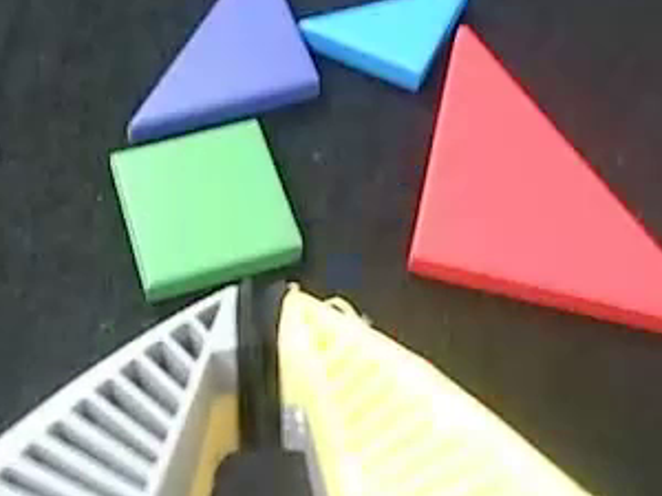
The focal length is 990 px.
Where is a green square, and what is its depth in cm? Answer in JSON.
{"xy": [206, 208], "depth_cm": 23.6}
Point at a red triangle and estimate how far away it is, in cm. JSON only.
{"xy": [535, 203], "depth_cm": 23.6}
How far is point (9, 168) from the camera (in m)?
0.258
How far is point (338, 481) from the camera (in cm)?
9.6
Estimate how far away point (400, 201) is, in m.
0.247
